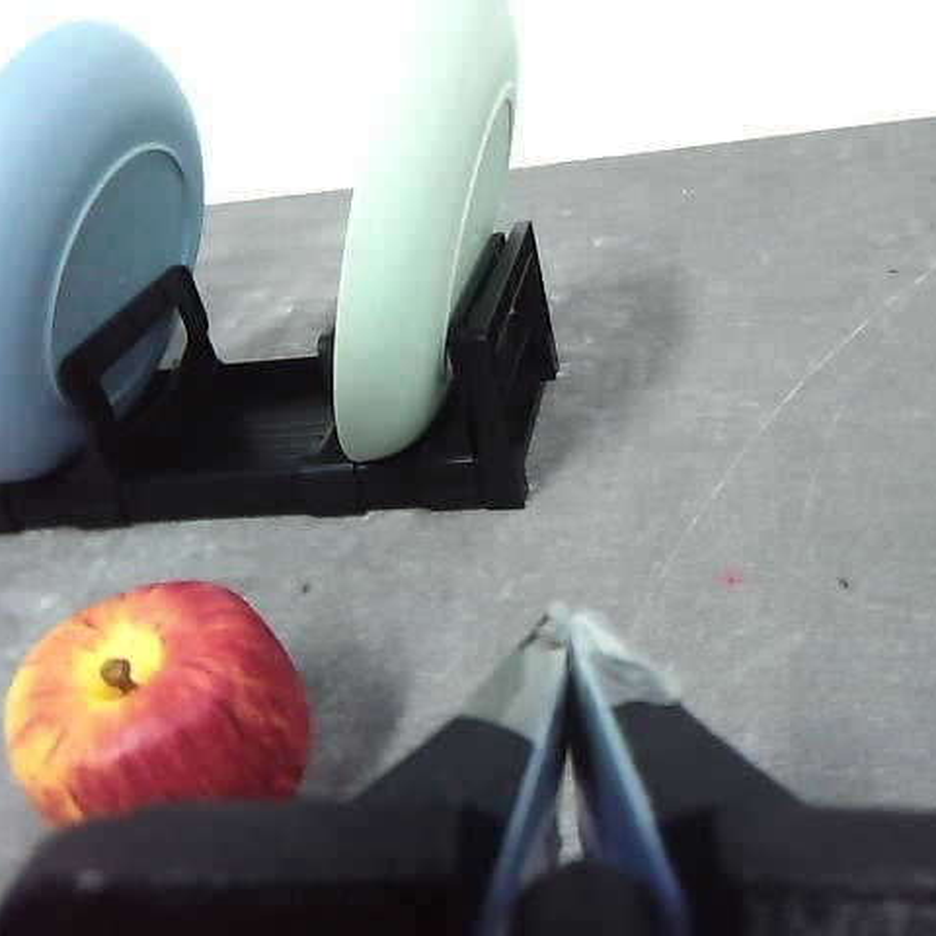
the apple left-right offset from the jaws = Left by 100 mm.
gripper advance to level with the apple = 63 mm.
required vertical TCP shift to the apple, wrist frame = Down by 58 mm.
